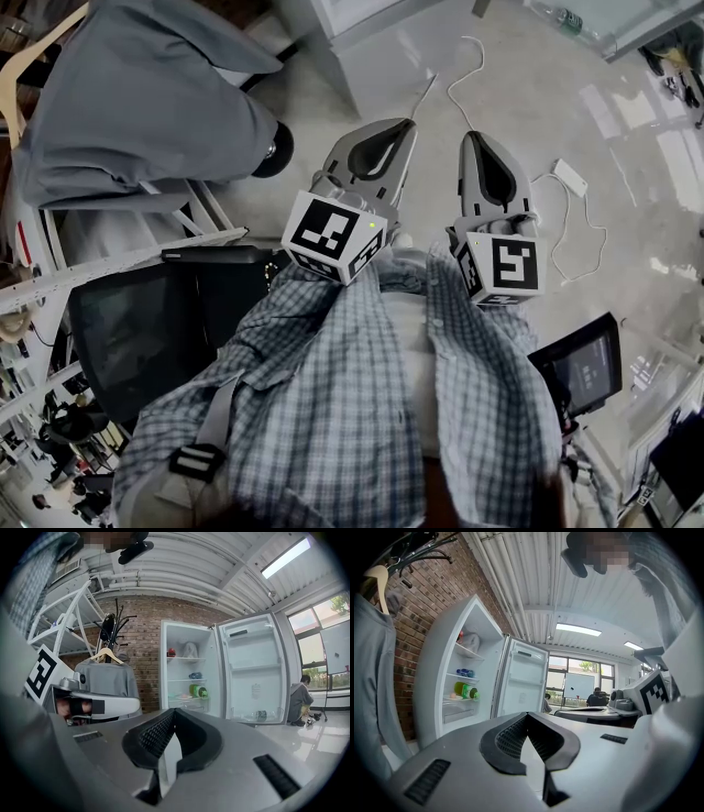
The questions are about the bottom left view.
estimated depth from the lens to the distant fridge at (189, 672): 1.033 m
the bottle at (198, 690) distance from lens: 0.724 m
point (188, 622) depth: 1.289 m
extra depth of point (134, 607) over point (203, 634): 0.406 m
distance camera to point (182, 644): 0.899 m
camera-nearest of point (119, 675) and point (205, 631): Point (119, 675)
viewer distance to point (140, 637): 1.083 m
